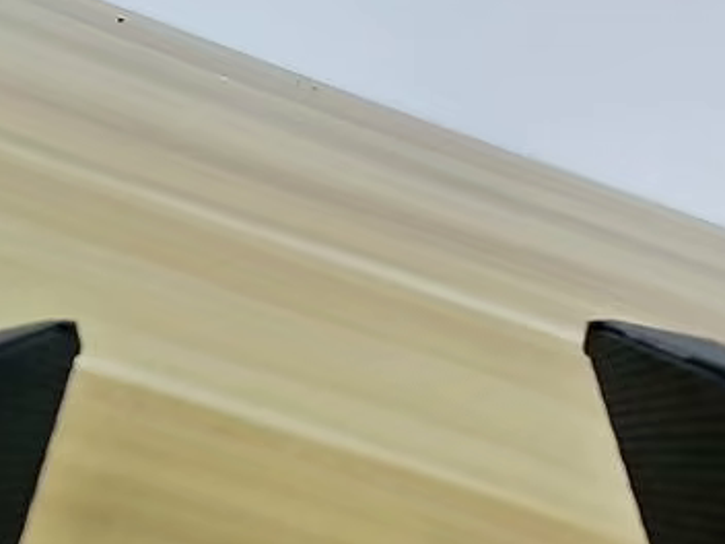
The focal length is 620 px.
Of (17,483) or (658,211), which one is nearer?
(17,483)

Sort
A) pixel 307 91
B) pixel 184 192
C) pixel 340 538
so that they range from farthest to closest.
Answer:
pixel 307 91, pixel 184 192, pixel 340 538

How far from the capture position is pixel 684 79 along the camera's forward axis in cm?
50.8

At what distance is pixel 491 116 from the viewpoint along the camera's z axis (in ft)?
1.690

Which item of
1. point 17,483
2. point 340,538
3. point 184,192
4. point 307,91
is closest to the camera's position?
point 17,483

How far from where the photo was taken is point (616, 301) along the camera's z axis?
348 mm

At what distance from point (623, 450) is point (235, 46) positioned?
17.85 inches

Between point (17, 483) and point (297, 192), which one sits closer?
point (17, 483)

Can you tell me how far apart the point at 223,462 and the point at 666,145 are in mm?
489

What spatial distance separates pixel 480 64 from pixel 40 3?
323 mm

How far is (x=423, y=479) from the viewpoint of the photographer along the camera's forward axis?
0.544ft

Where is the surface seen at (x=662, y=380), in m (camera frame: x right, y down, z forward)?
(0.036, 0.013, 0.083)

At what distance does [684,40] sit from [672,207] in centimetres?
12.9

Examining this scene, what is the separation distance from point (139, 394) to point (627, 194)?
1.599 feet

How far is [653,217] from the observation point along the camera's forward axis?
524 mm

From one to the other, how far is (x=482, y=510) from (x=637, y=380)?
8.7cm

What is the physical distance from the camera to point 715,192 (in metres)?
0.548

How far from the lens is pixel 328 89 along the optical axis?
49.3 centimetres

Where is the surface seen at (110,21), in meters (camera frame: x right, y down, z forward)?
(-0.182, -0.182, 0.438)

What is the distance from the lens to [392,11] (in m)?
0.477

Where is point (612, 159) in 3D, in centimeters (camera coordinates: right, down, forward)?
(19.5, -8.8, 53.4)

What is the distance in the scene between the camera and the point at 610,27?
0.490 meters

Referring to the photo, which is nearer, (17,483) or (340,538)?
(17,483)
